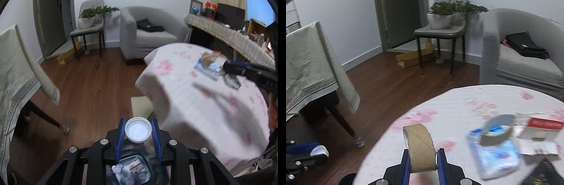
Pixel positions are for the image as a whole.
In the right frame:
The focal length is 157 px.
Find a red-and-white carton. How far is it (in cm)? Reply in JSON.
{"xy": [543, 129], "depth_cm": 18.2}
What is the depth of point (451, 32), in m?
1.137
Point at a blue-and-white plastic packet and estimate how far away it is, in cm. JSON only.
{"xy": [497, 157], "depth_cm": 17.1}
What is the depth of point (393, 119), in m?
1.050
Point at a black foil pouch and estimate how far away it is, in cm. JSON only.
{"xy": [543, 184], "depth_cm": 12.6}
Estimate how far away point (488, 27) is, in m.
0.783
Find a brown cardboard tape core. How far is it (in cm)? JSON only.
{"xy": [419, 148], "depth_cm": 11.5}
